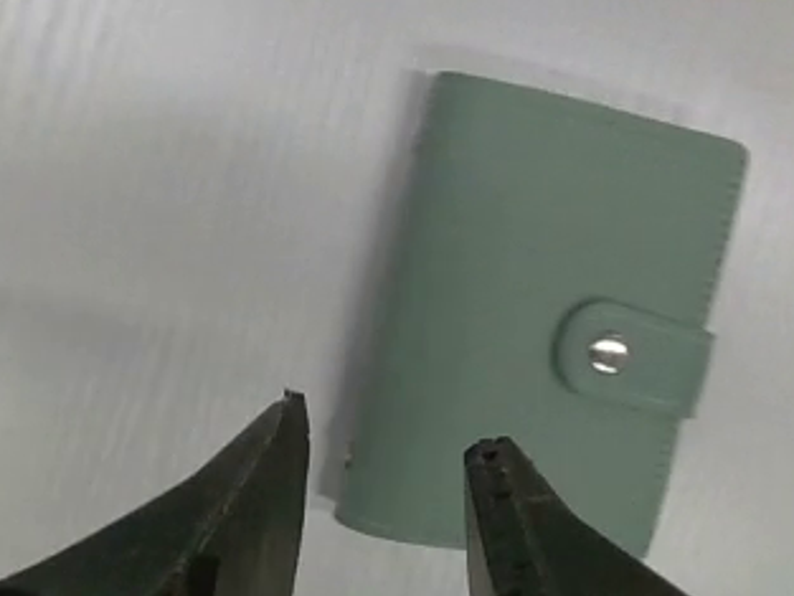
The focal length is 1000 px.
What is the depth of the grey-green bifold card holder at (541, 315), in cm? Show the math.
Real size ≈ 7.8 cm
Opposite edges: (385, 297), (705, 364)
Size in pixels = √((705 − 385)² + (364 − 297)²) = 327 px
Depth = focal length × real size ÷ size in pixels = 1000 × 7.8 ÷ 327 = 23.9 cm
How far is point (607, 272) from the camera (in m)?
0.230
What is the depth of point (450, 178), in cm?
22.3
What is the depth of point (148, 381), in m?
0.225
